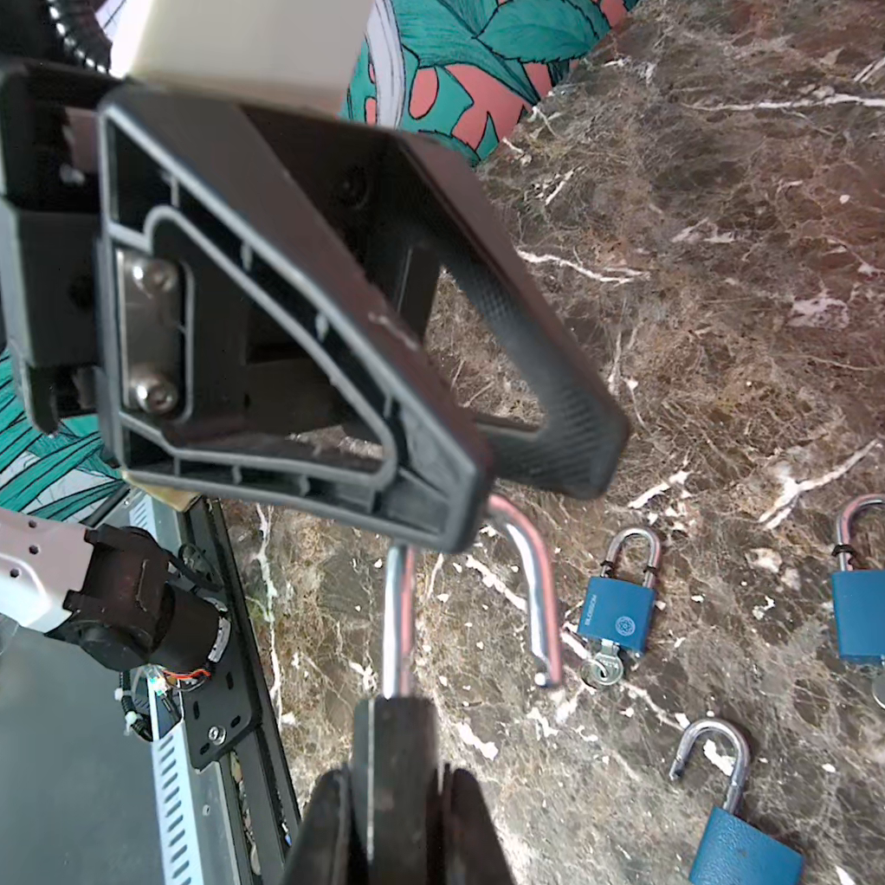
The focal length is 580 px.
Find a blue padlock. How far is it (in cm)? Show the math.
Position in the image: (617, 607)
Edge pixels: (603, 685), (631, 528)
Span in the image = √((631 − 603)² + (685 − 528)²) = 159 px
Physical span ≈ 9.2 cm
Distance from the camera = focal length × physical span ÷ span in the image = 580 × 9.2 ÷ 159 = 33.6 cm
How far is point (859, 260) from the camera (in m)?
0.364
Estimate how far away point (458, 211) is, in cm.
11.3
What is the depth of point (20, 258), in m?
0.101
